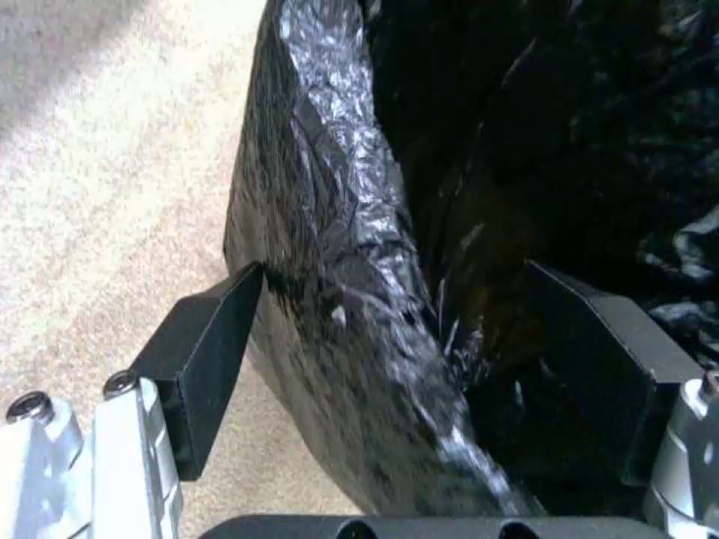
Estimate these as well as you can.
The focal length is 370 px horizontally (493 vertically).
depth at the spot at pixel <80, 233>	12.5 inches.
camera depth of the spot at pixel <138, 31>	14.9 inches.
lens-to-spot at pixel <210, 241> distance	13.8 inches.
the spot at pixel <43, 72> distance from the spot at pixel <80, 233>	5.0 inches.
